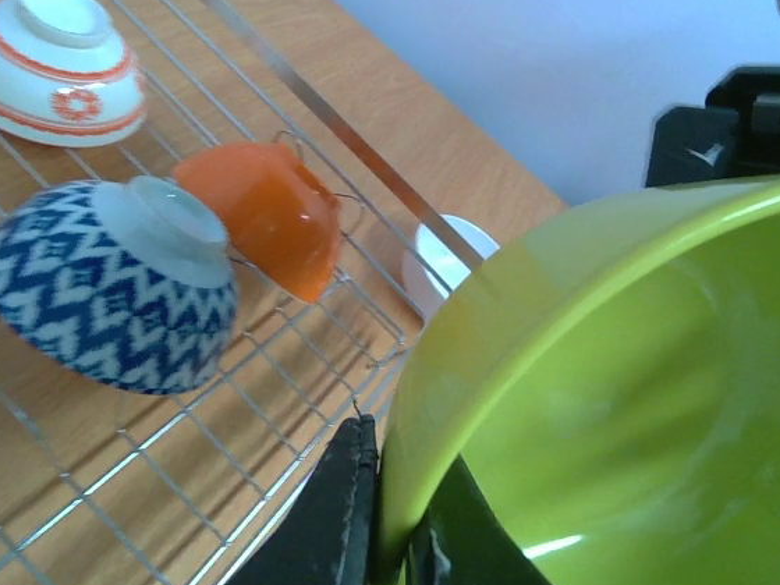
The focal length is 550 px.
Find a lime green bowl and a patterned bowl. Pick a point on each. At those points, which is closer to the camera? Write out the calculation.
Lime green bowl: pixel (630, 375), depth ≈ 12.7 cm
Patterned bowl: pixel (109, 273), depth ≈ 20.7 cm
Compare the depths: 12.7 < 20.7
Closer to the camera: lime green bowl
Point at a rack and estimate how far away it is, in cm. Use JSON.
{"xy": [88, 486], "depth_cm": 26.4}
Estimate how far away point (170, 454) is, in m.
0.29
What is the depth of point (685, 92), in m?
0.69
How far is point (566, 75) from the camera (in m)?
0.72
